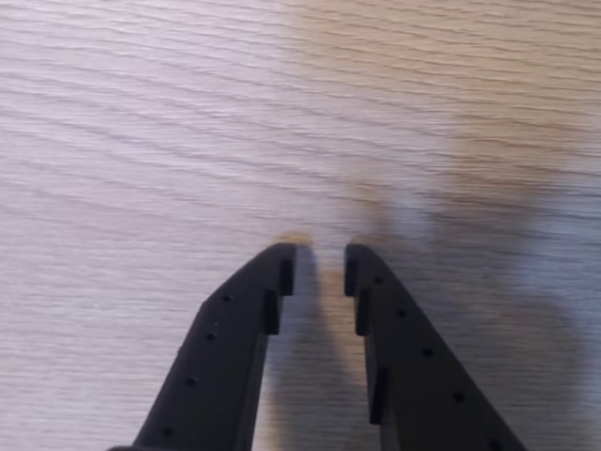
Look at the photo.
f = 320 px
Operator: the depth at the spot at pixel (490, 390)?
Robot: Approx. 11.0 centimetres
Operator: the depth at the spot at pixel (97, 256)?
Robot: Approx. 9.9 centimetres
Operator: the depth at the spot at pixel (409, 254)?
Robot: Approx. 10.1 centimetres
Operator: the depth at the spot at pixel (492, 388)?
Robot: Approx. 11.1 centimetres
Operator: the depth at the spot at pixel (108, 365)?
Robot: Approx. 10.6 centimetres
Operator: the depth at the spot at pixel (484, 157)?
Robot: Approx. 9.6 centimetres
Operator: I'm checking: the spot at pixel (343, 39) further than 5 centimetres from the camera?
Robot: Yes
